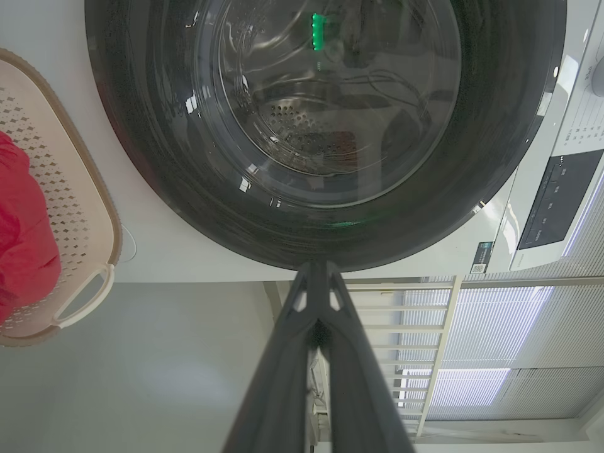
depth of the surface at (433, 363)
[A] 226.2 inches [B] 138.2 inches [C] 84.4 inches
[C]

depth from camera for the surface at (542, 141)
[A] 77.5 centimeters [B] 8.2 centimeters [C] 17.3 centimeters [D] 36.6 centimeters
[D]

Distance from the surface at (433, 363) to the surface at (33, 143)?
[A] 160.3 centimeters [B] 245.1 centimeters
[B]

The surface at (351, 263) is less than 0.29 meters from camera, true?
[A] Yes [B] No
[B]

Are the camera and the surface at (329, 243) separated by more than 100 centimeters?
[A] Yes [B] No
[B]

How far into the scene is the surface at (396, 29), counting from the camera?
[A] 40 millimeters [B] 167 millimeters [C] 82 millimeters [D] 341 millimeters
[D]

